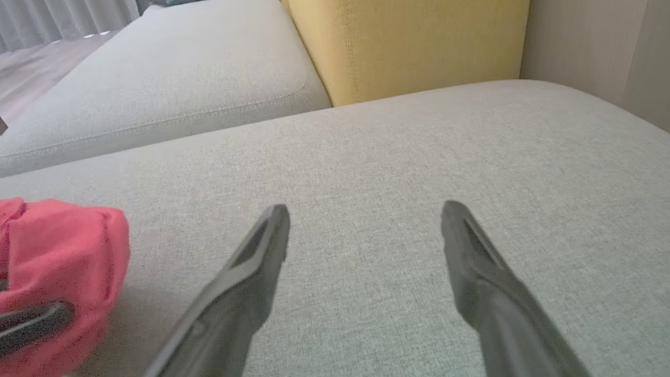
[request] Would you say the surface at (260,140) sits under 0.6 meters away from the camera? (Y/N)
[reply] Y
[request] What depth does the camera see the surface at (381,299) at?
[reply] In this image, the depth of the surface at (381,299) is roughly 0.215 meters.
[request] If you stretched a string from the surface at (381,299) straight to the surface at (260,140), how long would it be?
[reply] Going straight from the surface at (381,299) to the surface at (260,140) covers 0.241 meters.
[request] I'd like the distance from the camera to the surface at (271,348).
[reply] The camera is separated from the surface at (271,348) by 0.202 meters.
